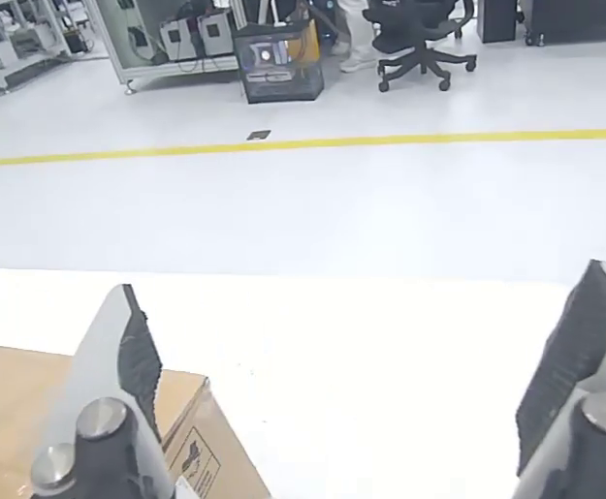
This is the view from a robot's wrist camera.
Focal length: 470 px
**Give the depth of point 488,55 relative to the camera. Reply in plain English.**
Point 488,55 sits 3.07 m from the camera.

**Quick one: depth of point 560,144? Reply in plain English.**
The distance from the camera to point 560,144 is 1.96 m.

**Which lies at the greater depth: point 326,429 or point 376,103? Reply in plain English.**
In this photo, of point 326,429 and point 376,103, the more distant one is point 376,103.

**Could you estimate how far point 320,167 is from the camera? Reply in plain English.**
The camera depth at point 320,167 is 2.20 m.

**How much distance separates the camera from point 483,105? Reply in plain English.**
The camera depth at point 483,105 is 2.44 m.

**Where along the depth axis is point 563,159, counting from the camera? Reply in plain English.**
The camera sees point 563,159 at a depth of 1.87 m.

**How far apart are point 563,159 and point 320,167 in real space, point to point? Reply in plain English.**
The real-world distance between point 563,159 and point 320,167 is approximately 1.08 m.

